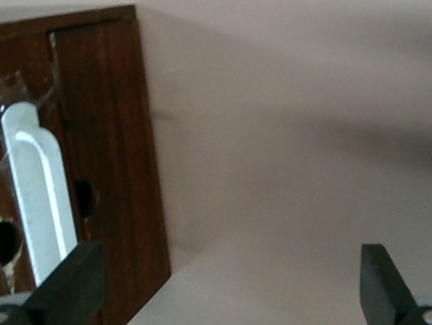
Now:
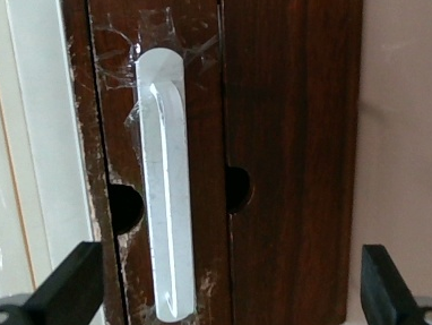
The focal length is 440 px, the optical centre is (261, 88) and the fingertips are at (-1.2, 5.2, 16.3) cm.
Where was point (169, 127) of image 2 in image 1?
[51, 157]
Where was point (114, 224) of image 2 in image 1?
[0, 257]
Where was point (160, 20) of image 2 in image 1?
[13, 82]
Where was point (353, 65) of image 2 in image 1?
[142, 87]
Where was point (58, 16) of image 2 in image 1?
out of view
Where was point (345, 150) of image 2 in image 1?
[148, 148]
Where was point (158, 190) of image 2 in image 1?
[34, 215]
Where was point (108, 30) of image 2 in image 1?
out of view
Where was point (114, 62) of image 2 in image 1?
out of view
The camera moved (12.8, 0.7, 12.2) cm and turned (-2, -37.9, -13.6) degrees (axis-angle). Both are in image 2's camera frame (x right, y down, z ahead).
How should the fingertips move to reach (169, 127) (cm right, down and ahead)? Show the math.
Match in image 1: (51, 157)
Lens distortion: small
Corrected for the turn = (51, 157) rotated by (2, 37.9, 13.6) degrees = (348, 123)
Parallax in x = 348 - 169 = 179 px
Pixels from centre = 348 - 261 = 87 px
Depth = (focal length * move right - pixels from centre * move ahead) / parallax = (440 * 12.8 - 87 * 12.2) / 179 = (5632 - 1061.4) / 179 = 4570.6 / 179 = 25.5 cm
Right of the camera = (x - centre x) * depth / focal length = (169 - 261) * 25.5 / 440 = -5.3 cm
Down from the camera = (y - centre y) * depth / focal length = (127 - 88) * 25.5 / 440 = 2.3 cm
From the fingertips = (right, down, depth) - fingertips = (-5.3, 2.3, 25.5) - (-1.2, 5.2, 16.3) = (-4.1, -2.9, 9.2) cm
Between the fingers? no
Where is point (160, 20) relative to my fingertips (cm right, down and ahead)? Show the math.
Match in image 1: (13, 82)
Lens distortion: small
Corrected for the turn = (13, 82) rotated by (2, 37.9, 13.6) degrees = (333, 49)
Parallax in x = 333 - 160 = 173 px
Pixels from centre = 333 - 261 = 72 px
Depth = (focal length * move right - pixels from centre * move ahead) / parallax = (440 * 12.8 - 72 * 12.2) / 173 = (5632 - 878.4) / 173 = 4753.6 / 173 = 27.5 cm
Right of the camera = (x - centre x) * depth / focal length = (160 - 261) * 27.5 / 440 = -6.3 cm
Down from the camera = (y - centre y) * depth / focal length = (20 - 88) * 27.5 / 440 = -4.2 cm
From the fingertips = (right, down, depth) - fingertips = (-6.3, -4.2, 27.5) - (-1.2, 5.2, 16.3) = (-5.1, -9.4, 11.2) cm
Between the fingers? no
